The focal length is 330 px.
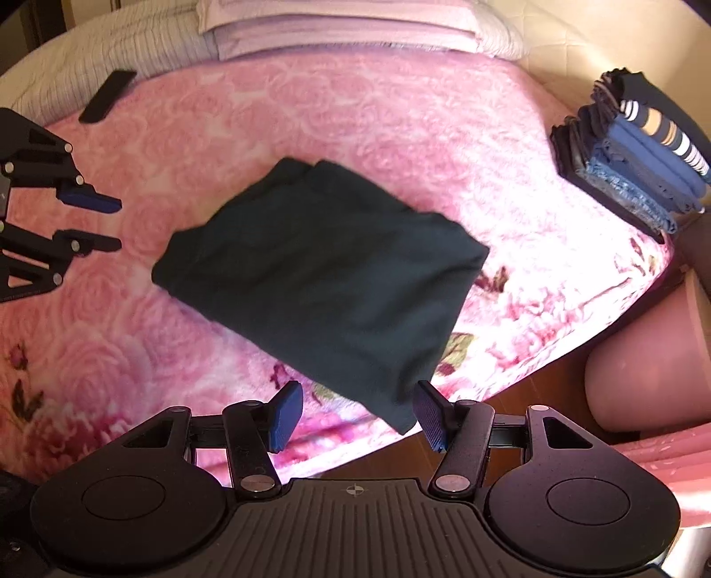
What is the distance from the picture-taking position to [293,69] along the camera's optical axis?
0.57 meters

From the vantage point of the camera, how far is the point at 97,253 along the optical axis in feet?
1.16

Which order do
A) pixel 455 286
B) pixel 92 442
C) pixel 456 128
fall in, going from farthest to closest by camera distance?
pixel 456 128 > pixel 455 286 > pixel 92 442

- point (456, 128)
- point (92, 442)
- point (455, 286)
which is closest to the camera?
point (92, 442)

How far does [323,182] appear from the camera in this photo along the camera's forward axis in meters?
0.44

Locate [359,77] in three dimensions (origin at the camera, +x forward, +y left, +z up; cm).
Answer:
(58.2, -2.3, 50.1)

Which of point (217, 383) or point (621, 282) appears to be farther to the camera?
point (621, 282)

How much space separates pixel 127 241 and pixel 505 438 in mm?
461

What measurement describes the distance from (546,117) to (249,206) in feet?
2.72

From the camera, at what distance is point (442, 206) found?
45.7 cm

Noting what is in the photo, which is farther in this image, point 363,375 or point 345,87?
point 345,87

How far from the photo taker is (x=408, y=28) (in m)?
0.59

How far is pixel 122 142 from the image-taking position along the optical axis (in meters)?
0.44

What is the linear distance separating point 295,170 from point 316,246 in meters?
0.14

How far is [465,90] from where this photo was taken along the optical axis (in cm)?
63.8

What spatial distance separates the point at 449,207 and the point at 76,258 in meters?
0.55

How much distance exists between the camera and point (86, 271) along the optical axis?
1.120 ft

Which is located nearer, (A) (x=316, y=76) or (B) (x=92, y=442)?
(B) (x=92, y=442)

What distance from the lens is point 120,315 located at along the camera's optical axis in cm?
32.7

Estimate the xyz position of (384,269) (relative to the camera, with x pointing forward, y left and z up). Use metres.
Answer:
(0.396, -0.044, 0.052)

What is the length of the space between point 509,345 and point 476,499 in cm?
37.8

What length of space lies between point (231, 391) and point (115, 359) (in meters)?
0.15

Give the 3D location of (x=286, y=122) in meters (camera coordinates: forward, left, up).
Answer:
(0.495, 0.105, 0.324)
